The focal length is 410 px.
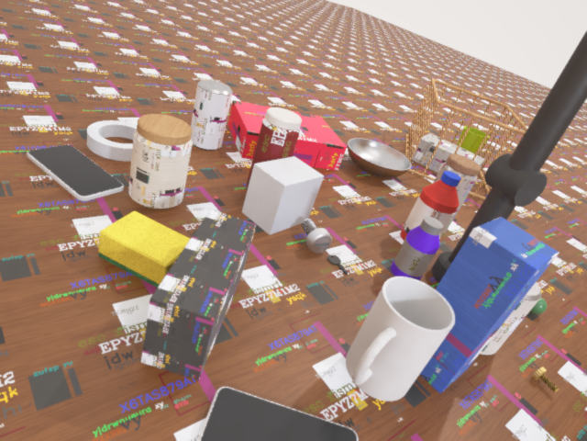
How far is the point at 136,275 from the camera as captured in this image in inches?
19.19

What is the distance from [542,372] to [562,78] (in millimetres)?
368

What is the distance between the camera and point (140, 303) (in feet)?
1.505

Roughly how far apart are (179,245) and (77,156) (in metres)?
0.289

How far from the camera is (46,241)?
496 millimetres

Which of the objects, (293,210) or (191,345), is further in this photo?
(293,210)

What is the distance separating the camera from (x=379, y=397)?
17.38 inches

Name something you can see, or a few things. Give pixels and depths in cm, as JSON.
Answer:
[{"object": "mug", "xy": [401, 335], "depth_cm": 39.7}, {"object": "phone", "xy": [75, 172], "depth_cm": 61.7}, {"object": "bottle", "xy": [435, 203], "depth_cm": 68.7}, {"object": "box", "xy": [196, 295], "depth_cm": 37.2}]

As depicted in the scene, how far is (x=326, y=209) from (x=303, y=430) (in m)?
0.436

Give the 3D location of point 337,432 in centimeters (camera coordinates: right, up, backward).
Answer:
(4.1, -19.9, -38.9)

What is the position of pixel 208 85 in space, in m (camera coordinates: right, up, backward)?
(-0.157, 0.249, -0.766)

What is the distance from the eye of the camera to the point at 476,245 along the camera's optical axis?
1.351ft

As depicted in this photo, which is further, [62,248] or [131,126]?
[131,126]

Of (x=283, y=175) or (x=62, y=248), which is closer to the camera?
(x=62, y=248)

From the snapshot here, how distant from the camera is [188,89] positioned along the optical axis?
1.088 meters

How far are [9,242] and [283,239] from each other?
0.354 meters

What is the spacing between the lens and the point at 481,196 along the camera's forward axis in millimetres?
1027

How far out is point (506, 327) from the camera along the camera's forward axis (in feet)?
1.696
